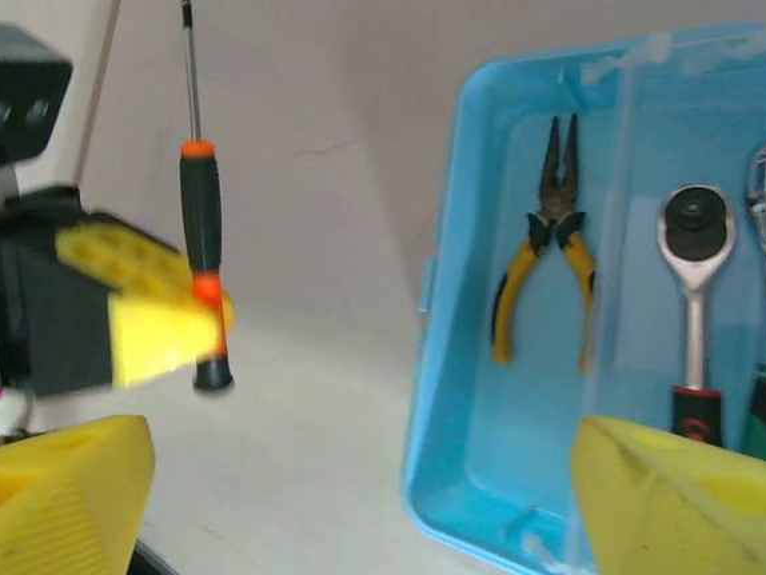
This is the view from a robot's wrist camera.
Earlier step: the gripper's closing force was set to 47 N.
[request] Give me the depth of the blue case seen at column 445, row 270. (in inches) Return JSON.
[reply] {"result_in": 12}
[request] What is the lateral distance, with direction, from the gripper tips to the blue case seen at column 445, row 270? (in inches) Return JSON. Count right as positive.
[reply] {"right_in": 2}
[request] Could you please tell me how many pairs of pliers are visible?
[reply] There is one pair of pliers.
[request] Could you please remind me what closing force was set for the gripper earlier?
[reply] 47 N
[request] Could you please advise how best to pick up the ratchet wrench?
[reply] Grip it firmly by the handle.
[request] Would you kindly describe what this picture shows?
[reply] A gripper with yellow fingertips is holding a black and orange screwdriver beside a light blue box containing pliers, a ratchet wrench and other partly visible items.
